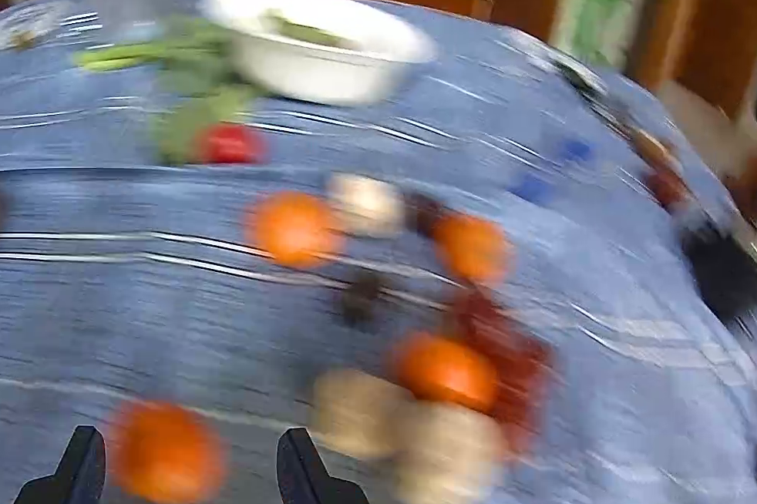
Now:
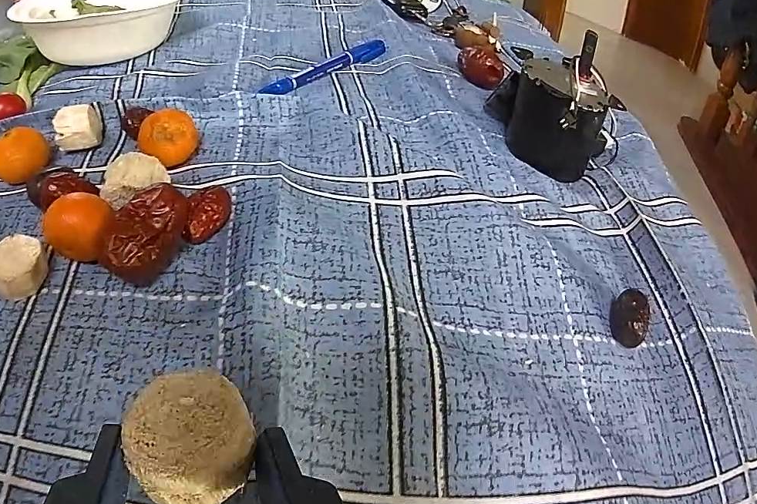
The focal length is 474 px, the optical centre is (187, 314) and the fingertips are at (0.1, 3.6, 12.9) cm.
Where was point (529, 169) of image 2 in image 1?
[715, 319]
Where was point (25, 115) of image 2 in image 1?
[274, 168]
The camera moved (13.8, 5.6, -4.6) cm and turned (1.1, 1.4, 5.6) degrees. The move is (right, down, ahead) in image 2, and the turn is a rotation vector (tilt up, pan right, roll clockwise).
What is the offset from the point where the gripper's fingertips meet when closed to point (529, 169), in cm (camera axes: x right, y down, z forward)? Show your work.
Match in image 1: (715, 319)
Lens distortion: too large to triangulate
Depth ~ 20.5 cm
Right of the camera ~ 19.1 cm
Down from the camera ~ -8.1 cm
Offset = (right, down, depth) - fingertips = (19.1, -8.1, 20.5) - (0.1, 3.6, 12.9) = (19.0, -11.7, 7.6) cm
Would closing now pinch that exact spot? no
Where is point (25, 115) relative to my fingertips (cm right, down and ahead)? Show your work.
Match in image 1: (274, 168)
Lens distortion: too large to triangulate
Depth ~ 27.2 cm
Right of the camera ~ -10.4 cm
Down from the camera ~ -12.8 cm
Offset = (right, down, depth) - fingertips = (-10.4, -12.8, 27.2) - (0.1, 3.6, 12.9) = (-10.5, -16.4, 14.3) cm
Would closing now pinch that exact spot? no
